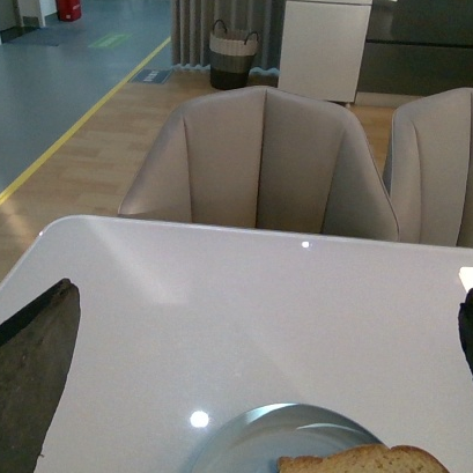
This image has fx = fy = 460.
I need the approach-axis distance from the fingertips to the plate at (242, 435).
7.3 in
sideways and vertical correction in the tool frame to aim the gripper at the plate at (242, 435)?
right: 0.3 in, down: 13.2 in
